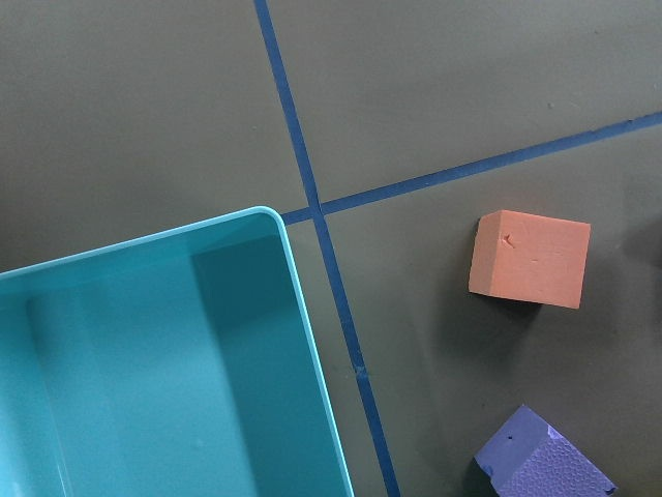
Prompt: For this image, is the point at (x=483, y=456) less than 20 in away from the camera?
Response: yes

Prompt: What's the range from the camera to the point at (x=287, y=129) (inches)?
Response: Seen from the camera, the point at (x=287, y=129) lies at a depth of 15.5 in.

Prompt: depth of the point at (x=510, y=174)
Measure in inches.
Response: In camera coordinates, the point at (x=510, y=174) has a depth of 15.4 in.

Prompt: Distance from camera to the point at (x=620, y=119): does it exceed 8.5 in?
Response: yes

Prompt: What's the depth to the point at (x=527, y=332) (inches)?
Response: The camera sees the point at (x=527, y=332) at a depth of 15.4 in.

